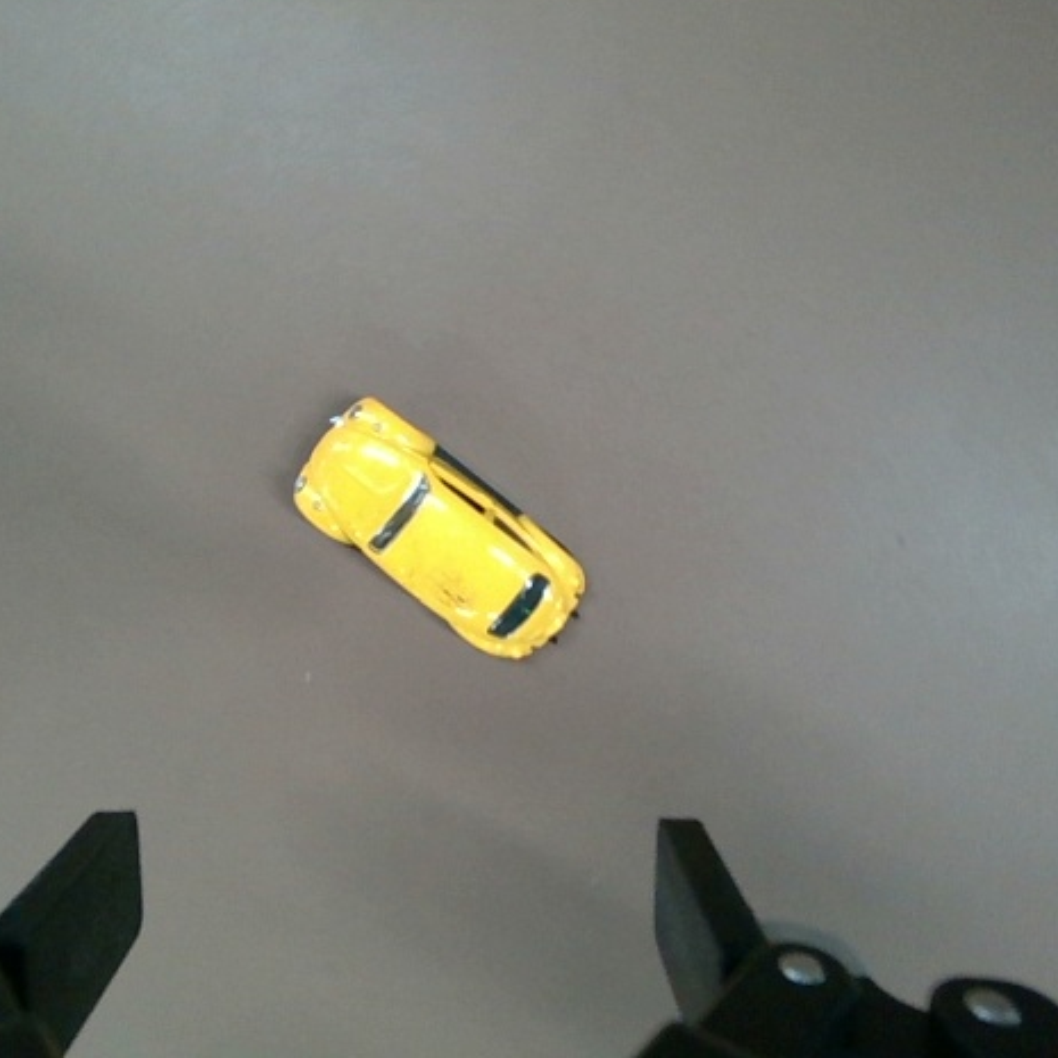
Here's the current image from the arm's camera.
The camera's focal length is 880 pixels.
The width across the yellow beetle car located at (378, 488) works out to 1.8 in.
